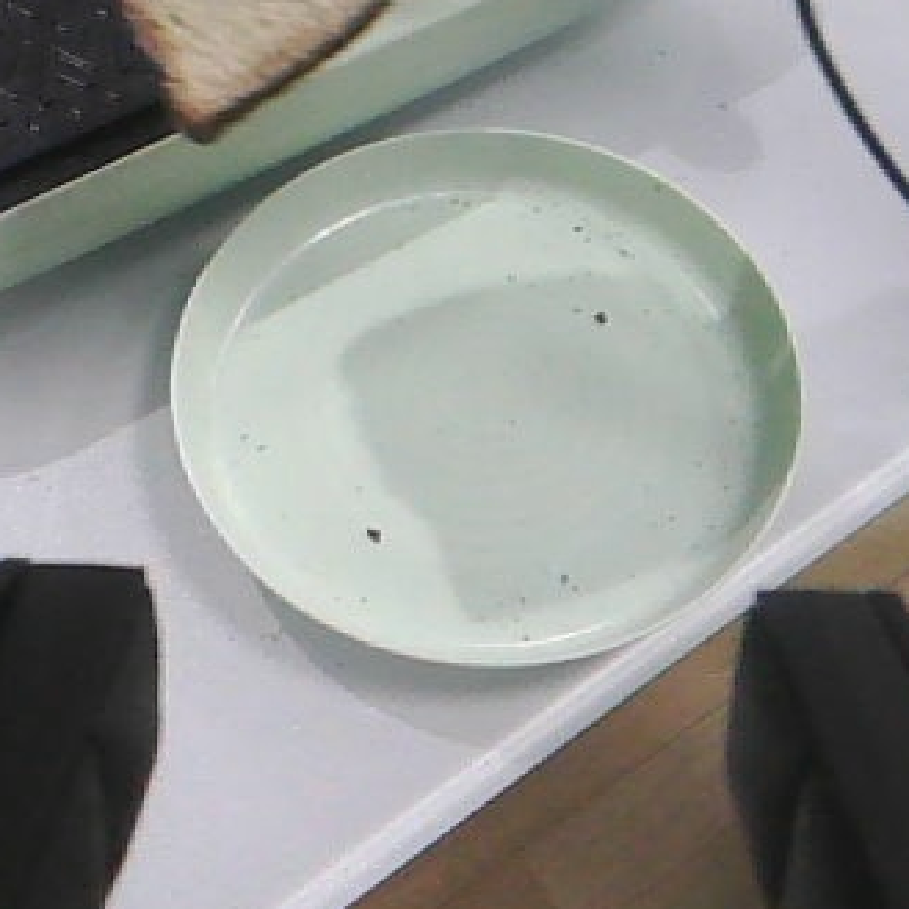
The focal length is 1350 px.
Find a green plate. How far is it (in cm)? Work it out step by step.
Pixel: (487, 390)
Opposite edges: (172, 399), (799, 399)
Size in the image = 799 − 172 = 627 px
Physical size ≈ 18.3 cm
Depth = focal length × physical size ÷ size in the image = 1350 × 18.3 ÷ 627 = 39.4 cm
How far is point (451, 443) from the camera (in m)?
0.400
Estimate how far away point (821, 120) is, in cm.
48.1
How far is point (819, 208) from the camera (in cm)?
45.9
